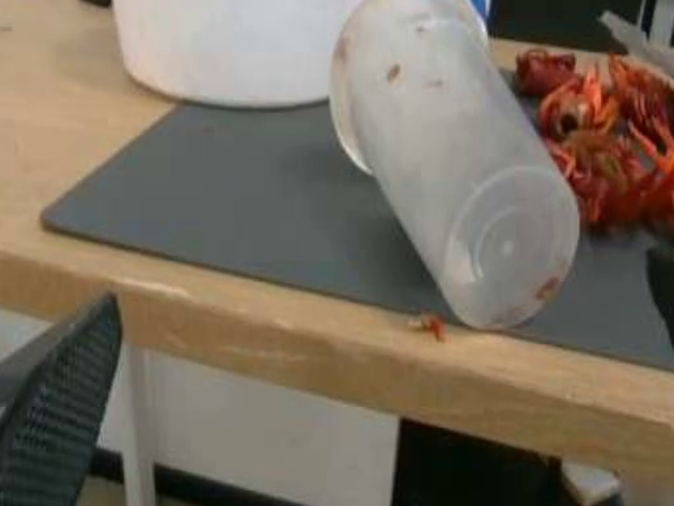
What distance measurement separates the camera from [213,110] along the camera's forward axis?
440 millimetres

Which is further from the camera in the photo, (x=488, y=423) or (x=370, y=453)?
(x=370, y=453)

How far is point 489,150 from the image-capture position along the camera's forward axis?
0.237 meters

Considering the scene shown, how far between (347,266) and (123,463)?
3.236 ft

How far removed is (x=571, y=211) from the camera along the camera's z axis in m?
0.237

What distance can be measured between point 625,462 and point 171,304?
0.583 ft

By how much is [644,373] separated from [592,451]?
0.107 ft

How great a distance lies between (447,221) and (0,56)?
423mm

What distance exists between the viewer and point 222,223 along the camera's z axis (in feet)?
1.013

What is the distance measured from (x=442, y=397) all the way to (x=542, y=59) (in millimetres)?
339

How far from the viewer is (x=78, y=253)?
0.278 metres

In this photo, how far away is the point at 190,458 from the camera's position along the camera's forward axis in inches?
48.33

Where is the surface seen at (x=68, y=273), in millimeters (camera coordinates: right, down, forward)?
(-114, 7, 267)

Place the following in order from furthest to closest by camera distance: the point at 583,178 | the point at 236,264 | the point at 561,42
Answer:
1. the point at 561,42
2. the point at 583,178
3. the point at 236,264

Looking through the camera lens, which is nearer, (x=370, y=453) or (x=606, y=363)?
(x=606, y=363)

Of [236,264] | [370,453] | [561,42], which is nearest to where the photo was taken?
[236,264]

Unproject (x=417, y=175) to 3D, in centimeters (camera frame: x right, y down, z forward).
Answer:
(3.2, -2.3, 25.5)

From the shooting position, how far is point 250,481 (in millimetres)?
1210

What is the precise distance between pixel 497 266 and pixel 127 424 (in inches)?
40.02

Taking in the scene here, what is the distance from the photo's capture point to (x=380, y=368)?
24.3cm

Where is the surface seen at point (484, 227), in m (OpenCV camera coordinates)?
(0.054, -0.007, 0.234)

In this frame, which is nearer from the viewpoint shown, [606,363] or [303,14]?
[606,363]

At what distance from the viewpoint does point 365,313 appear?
0.852 feet
